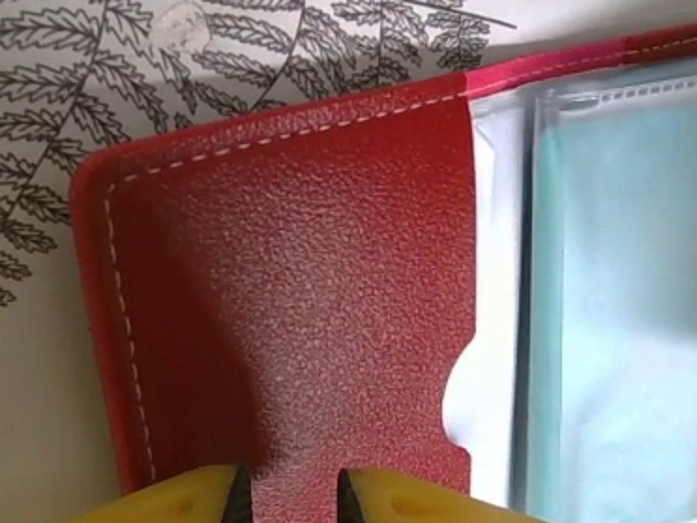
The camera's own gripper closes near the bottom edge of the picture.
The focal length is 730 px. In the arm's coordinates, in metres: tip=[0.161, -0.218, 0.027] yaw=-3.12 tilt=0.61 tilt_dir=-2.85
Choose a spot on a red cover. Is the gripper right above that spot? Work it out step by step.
Red cover: at (296, 268)
Where the gripper would land: (256, 461)
Offset right in the picture ≈ 0.007 m
Offset up in the picture ≈ 0.028 m
Picture right, in the arm's axes = (cos(yaw), sin(yaw)) = (cos(-3.12), sin(-3.12)) = (-1.000, -0.022)
Picture up, in the arm's axes = (-sin(yaw), cos(yaw)) = (0.022, -1.000)
Move = offset right × picture right + offset up × picture up = 0.007 × (-1.000, -0.022) + 0.028 × (0.022, -1.000) = (-0.006, -0.028) m
New position = tip + move = (0.161, -0.218) + (-0.006, -0.028) = (0.155, -0.246) m
Length of the move = √((-0.006)² + (-0.028)²) = 0.029 m
Lined up (within 0.02 m)? 0.029 ≥ 0.02, so no
